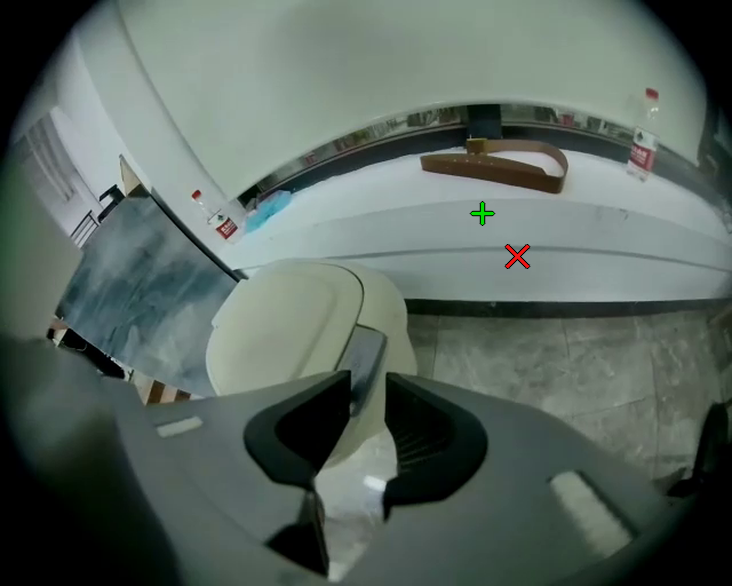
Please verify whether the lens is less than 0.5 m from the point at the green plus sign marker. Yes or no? Yes.
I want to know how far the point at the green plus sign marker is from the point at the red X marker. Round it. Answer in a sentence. The actual distance between the point at the green plus sign marker and the point at the red X marker is close to 0.12 m.
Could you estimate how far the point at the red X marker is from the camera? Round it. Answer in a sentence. From the lens, the point at the red X marker is about 0.25 m away.
